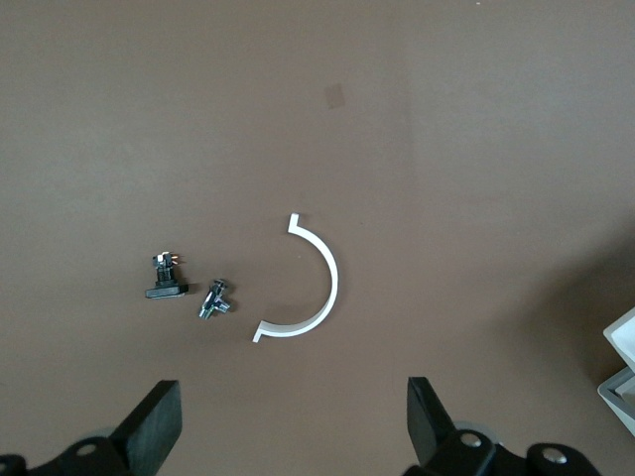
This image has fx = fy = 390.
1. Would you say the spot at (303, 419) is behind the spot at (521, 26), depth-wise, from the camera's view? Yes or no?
Yes
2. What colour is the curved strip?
The curved strip is white.
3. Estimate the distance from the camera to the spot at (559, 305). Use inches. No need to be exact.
About 21 inches
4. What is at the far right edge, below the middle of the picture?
Part of a white and grey container
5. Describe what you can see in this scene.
A curved strip and two small dark, shiny fittings lie on a plain brownish surface. Two black gripper fingers reach in from the bottom edge, and part of a pale container shows at the right.
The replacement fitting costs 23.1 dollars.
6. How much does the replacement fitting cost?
23.1 dollars
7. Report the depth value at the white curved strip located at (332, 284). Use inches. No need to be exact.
About 21 inches
